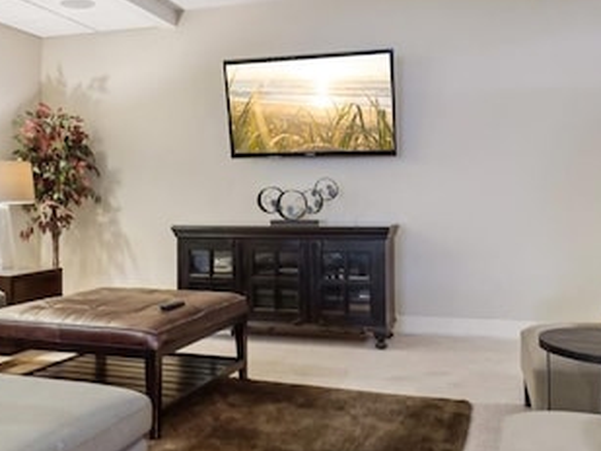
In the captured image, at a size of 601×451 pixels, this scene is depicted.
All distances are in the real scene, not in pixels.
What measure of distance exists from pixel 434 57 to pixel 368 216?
1.29 m

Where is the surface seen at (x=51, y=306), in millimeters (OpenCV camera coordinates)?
(-1208, 388, 3158)

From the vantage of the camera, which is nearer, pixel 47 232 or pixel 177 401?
pixel 177 401

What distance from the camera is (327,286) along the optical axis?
4.58 m

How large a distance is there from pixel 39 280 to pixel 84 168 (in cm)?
124

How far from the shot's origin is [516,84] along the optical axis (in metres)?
4.66

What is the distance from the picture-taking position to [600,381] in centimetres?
254

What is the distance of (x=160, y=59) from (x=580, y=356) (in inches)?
170

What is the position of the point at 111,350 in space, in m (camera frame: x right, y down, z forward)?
(-0.80, 0.53, 2.79)

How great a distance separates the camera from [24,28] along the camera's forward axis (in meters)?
5.44

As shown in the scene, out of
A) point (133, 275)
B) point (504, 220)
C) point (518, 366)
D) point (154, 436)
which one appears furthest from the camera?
point (133, 275)

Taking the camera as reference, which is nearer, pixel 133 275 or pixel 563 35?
pixel 563 35

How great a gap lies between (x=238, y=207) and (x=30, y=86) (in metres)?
2.20

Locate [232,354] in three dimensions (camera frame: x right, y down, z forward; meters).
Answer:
(-0.46, 0.85, 4.39)

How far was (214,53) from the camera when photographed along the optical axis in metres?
5.34

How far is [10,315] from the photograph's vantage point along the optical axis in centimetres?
300

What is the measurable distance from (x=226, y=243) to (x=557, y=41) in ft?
9.01

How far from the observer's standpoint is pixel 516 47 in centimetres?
465

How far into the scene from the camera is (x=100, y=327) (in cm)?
281

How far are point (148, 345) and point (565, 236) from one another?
315 cm

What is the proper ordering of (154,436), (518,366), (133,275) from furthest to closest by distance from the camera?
(133,275)
(518,366)
(154,436)

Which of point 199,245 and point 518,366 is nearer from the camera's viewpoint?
point 518,366

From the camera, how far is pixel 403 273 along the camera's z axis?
4.97 metres
